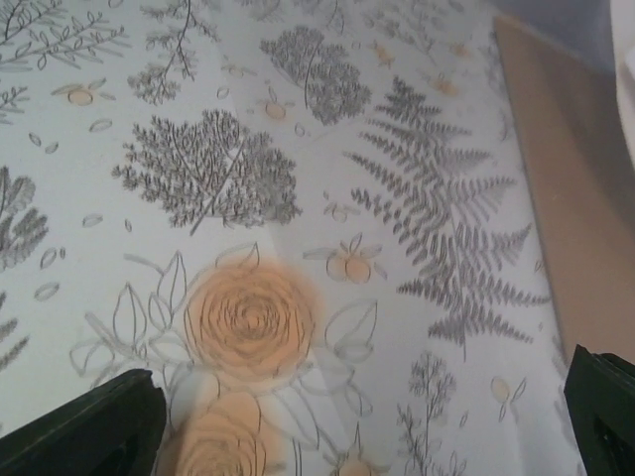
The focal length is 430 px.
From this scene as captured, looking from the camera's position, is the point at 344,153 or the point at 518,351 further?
the point at 344,153

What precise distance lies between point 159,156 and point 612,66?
42.6 centimetres

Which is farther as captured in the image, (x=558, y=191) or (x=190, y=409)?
(x=558, y=191)

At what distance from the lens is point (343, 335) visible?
5.43 inches

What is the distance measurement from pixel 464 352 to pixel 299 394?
0.212ft

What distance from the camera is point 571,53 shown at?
14.55 inches

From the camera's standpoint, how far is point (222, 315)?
129 millimetres

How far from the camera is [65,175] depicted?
13.8cm

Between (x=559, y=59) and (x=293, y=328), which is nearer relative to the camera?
(x=293, y=328)

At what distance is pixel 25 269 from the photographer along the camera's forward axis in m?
0.119

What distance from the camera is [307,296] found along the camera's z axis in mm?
142

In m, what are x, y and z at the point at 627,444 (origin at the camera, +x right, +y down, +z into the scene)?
(0.058, 0.039, 0.074)

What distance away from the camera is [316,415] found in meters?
0.121

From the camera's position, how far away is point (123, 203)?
0.456ft

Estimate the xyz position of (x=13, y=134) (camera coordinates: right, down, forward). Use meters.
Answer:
(-0.094, -0.032, 0.140)

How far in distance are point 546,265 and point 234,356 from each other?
0.486ft

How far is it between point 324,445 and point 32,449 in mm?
73
